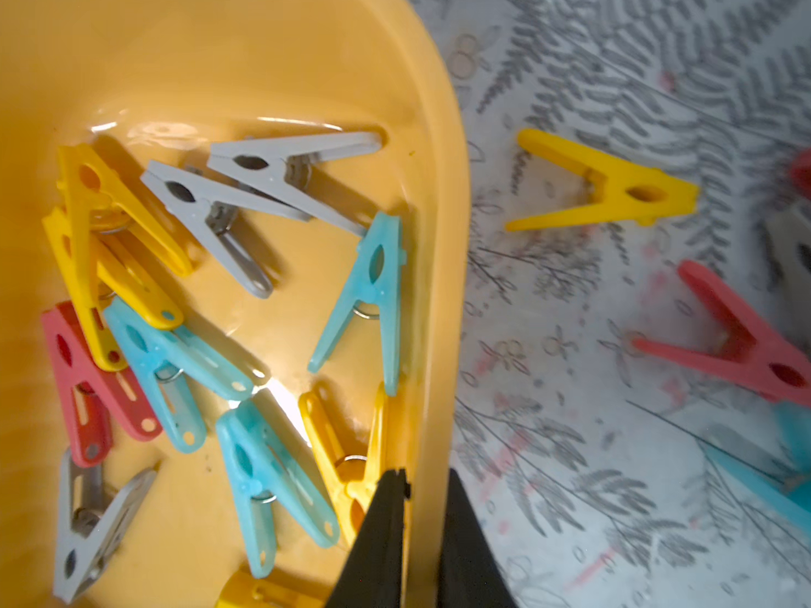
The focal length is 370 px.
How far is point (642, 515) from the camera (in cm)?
12.9
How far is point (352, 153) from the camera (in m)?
0.12
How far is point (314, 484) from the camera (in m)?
0.13
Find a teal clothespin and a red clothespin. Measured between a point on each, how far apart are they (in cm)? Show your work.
Teal clothespin: pixel (264, 474), depth ~ 12.6 cm
Red clothespin: pixel (107, 394), depth ~ 12.9 cm
Difference in the image plane ~ 6.2 cm
Depth difference = 12.9 - 12.6 = 0.3 cm
Total distance = sqrt(difference in the image plane**2 + depth difference**2) = sqrt(6.2**2 + 0.3**2) = 6.2 cm
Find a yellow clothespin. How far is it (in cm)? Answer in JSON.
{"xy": [637, 192], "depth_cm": 11.3}
